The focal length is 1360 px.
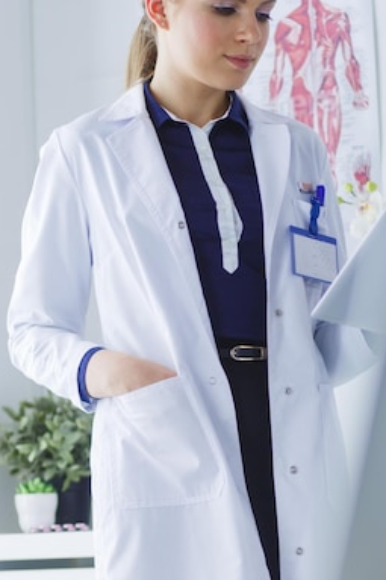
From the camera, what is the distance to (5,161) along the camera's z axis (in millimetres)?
3635

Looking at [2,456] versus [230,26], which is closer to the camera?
[230,26]

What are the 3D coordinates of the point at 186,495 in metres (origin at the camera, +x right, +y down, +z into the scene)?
(-0.01, 0.26, 1.70)

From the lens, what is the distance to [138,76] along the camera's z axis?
6.97 feet

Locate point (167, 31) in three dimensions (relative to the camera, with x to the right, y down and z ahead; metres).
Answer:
(-0.04, -0.38, 2.00)

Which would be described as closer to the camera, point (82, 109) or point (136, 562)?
point (136, 562)

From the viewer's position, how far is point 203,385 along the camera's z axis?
1.73 m

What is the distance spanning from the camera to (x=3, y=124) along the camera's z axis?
3643 millimetres

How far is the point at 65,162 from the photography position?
192 cm

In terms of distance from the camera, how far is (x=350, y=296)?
502mm

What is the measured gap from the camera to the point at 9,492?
3.46 m

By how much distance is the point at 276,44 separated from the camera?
3.45m

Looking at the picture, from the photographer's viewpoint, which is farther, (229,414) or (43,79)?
(43,79)

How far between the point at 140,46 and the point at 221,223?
423 millimetres

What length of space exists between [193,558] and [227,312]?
1.05 feet

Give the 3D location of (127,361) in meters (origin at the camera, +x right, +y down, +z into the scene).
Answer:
(-0.08, 0.09, 1.71)

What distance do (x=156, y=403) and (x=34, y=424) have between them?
1663mm

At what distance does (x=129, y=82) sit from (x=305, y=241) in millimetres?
455

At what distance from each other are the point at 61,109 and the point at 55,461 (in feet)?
3.32

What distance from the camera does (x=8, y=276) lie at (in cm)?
358

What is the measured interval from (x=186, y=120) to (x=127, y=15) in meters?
1.78
